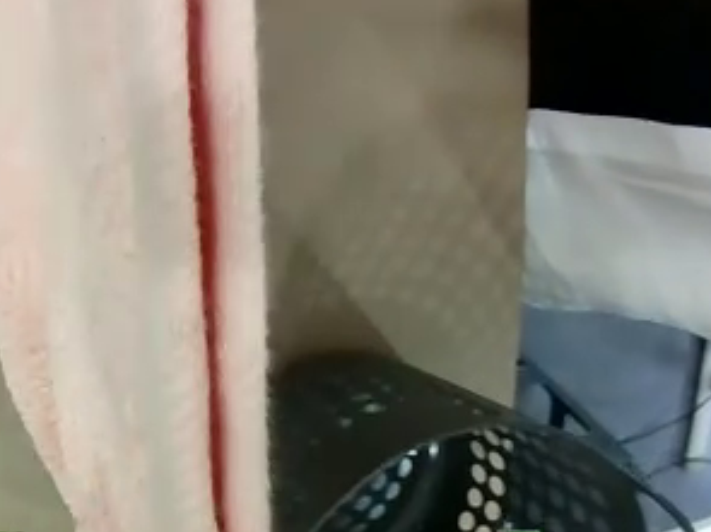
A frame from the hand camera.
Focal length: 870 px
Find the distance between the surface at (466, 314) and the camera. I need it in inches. about 24.7 inches
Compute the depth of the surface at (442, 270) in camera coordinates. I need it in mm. about 611 millimeters
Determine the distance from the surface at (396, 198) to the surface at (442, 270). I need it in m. about 0.065 meters
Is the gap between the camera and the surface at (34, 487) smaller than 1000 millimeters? yes
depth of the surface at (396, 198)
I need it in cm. about 58.3 centimeters
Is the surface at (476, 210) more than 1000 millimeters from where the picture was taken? no
